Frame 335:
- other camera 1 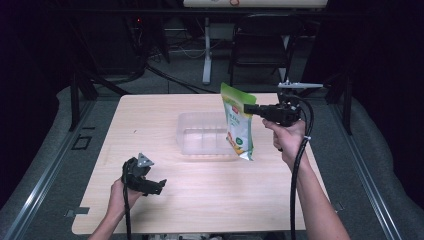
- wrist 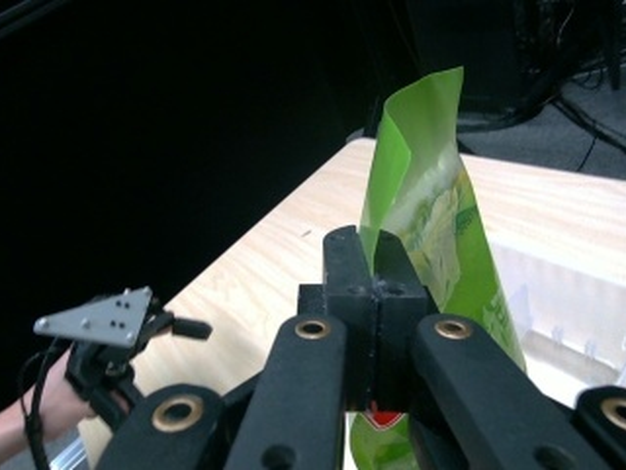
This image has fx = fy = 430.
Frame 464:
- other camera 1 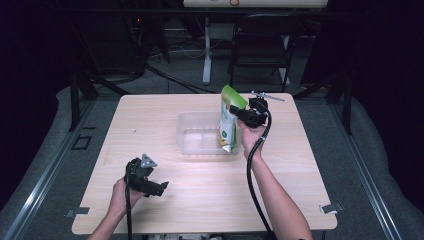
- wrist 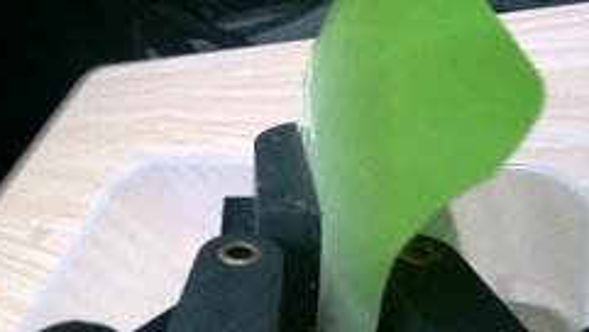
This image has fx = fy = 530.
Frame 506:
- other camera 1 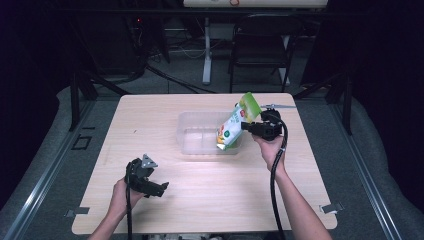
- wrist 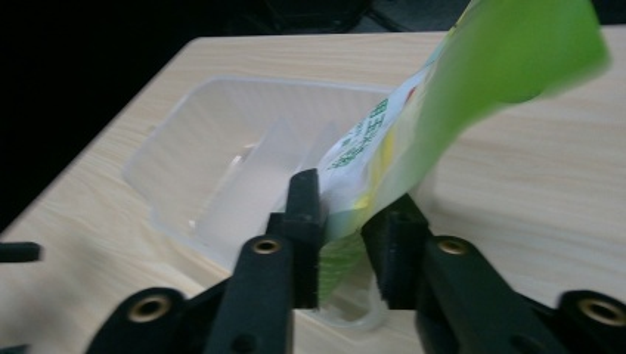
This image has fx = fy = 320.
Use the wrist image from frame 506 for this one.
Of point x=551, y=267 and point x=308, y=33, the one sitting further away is point x=308, y=33.
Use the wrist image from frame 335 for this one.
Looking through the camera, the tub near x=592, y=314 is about 309 mm away.
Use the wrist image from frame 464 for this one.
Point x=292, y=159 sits 98 mm from the camera.
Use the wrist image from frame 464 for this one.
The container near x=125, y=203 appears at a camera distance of 294 mm.
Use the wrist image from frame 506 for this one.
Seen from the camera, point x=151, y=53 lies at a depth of 1238 mm.
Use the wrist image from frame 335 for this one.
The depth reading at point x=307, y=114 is 1532 mm.
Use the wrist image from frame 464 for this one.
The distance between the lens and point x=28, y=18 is 1264 mm.
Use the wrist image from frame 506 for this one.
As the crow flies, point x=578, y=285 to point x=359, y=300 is 134 mm.
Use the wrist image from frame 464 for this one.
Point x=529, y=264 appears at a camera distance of 238 mm.
